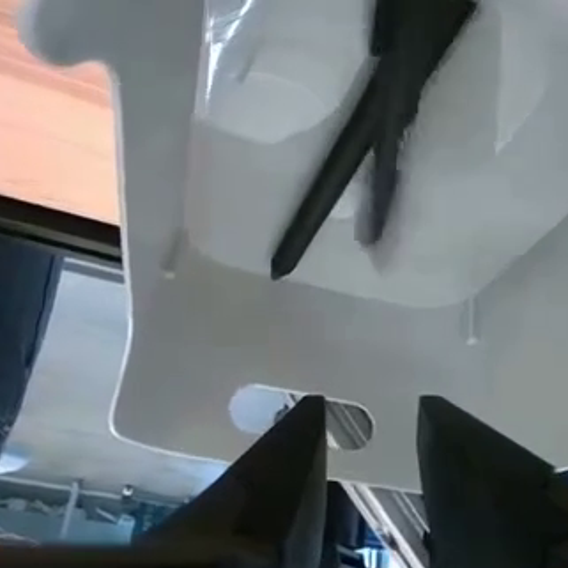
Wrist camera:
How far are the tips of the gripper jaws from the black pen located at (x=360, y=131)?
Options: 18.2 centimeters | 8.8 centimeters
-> 8.8 centimeters
